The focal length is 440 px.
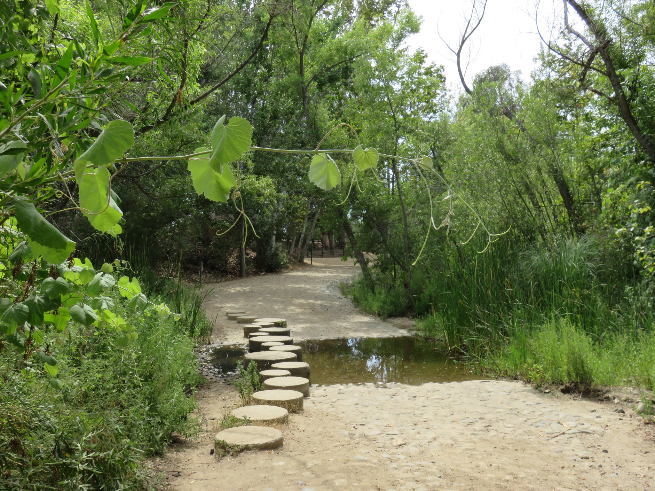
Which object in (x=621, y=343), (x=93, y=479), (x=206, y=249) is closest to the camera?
(x=93, y=479)

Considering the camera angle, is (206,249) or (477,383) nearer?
(477,383)

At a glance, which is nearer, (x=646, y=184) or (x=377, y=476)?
(x=377, y=476)

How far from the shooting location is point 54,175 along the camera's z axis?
2.19 ft

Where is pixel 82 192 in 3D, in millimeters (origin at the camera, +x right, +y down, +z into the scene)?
(-349, -75, 625)

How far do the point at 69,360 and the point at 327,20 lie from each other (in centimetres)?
1429

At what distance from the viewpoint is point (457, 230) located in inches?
255

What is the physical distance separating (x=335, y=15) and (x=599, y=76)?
966 cm

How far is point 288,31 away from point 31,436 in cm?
1167

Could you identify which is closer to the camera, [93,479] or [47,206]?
[93,479]

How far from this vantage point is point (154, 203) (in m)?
8.92

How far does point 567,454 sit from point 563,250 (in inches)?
120

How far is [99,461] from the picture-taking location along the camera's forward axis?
5.62 ft

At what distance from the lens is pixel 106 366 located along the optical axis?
92.0 inches

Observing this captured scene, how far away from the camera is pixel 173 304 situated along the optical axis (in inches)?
217

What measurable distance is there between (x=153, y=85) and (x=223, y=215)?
932 cm

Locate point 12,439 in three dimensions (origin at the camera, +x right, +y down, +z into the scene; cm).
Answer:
(-109, 67, 152)

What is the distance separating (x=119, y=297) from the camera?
3.18 m

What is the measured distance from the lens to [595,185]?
6238 mm

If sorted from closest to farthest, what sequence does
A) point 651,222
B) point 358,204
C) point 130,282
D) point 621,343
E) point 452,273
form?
point 130,282 < point 621,343 < point 651,222 < point 452,273 < point 358,204

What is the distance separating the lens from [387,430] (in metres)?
2.96

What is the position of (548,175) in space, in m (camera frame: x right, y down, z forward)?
(3.11, -0.99, 6.16)

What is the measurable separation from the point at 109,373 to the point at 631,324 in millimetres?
4712
